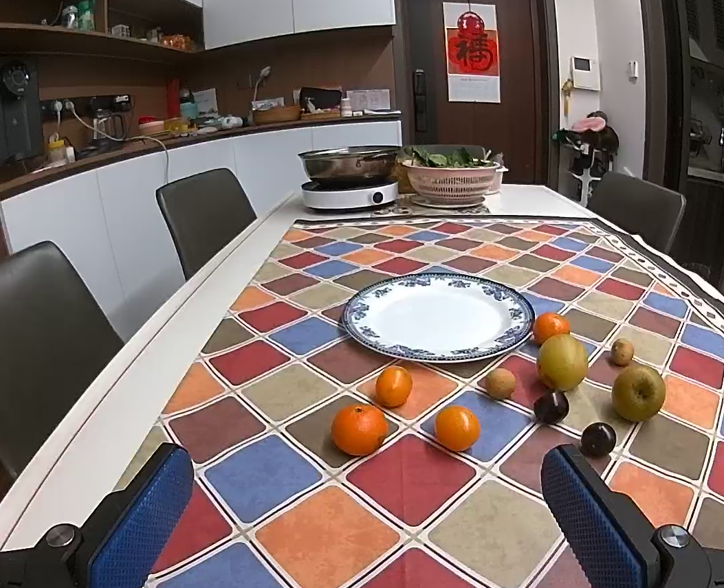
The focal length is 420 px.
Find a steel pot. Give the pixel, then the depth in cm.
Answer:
(350, 178), 100.6 cm

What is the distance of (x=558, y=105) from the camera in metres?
2.181

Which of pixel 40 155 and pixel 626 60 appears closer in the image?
pixel 40 155

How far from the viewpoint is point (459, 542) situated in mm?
218

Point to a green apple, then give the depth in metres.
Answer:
[639, 393], 0.280 metres

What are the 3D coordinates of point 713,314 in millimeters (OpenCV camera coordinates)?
(502, 17, 452)

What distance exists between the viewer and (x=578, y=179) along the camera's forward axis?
2.189 metres

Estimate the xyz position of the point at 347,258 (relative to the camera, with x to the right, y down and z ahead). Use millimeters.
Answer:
(-24, -59, 704)

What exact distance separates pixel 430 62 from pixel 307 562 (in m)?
2.670

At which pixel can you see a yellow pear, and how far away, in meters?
(562, 361), 0.326 meters

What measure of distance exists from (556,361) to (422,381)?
12.2cm

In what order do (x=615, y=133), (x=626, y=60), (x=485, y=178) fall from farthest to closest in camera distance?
1. (x=615, y=133)
2. (x=626, y=60)
3. (x=485, y=178)

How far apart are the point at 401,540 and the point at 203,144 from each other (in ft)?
6.162

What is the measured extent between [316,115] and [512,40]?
1.351 metres

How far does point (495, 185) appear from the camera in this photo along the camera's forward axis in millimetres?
1203

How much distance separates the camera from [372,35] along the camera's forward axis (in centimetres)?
203.1

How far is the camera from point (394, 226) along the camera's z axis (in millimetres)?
883

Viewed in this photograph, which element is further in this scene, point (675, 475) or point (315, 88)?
point (315, 88)

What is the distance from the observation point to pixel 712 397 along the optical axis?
0.300m

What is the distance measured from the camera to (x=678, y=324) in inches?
17.08
